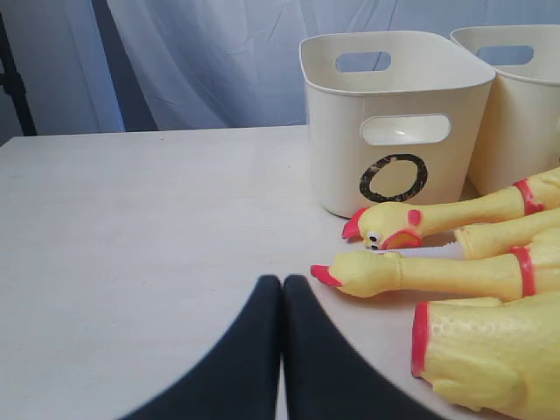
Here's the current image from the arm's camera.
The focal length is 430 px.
Estimate, in the real 3D scene, the distance from pixel 370,296 to pixel 52,69. (in centimetres)
=> 98 cm
Tell me whether pixel 354,70 is closer to the camera than pixel 142,17. (yes/no)
=> Yes
Measure how much further back pixel 52,69 is relative to pixel 175,45. (in centimetres)
=> 18 cm
